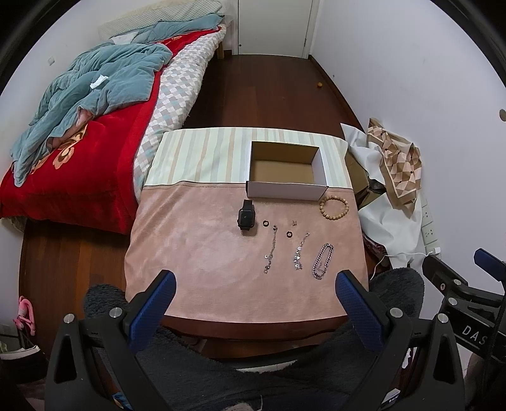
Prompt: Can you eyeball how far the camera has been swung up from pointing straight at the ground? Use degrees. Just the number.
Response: 26

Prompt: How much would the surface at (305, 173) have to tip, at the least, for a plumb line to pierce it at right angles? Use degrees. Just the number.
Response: 1

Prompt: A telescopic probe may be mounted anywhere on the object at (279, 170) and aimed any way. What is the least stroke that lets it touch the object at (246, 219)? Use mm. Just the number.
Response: 19

